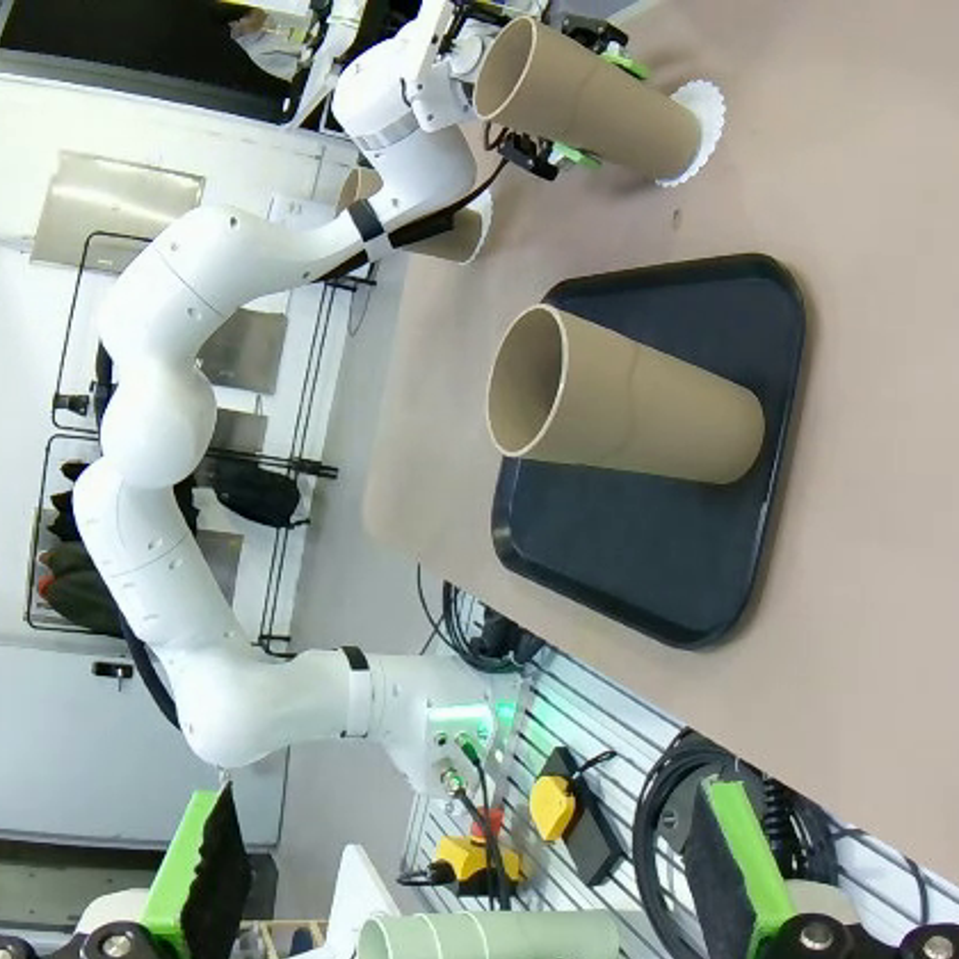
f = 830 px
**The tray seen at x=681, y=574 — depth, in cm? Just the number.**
54.8

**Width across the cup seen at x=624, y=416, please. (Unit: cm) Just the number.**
7.4

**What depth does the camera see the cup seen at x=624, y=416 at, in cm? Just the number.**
43.3

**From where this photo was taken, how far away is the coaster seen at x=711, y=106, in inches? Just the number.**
21.5

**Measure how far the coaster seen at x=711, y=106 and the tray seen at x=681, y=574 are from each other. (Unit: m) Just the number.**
0.365

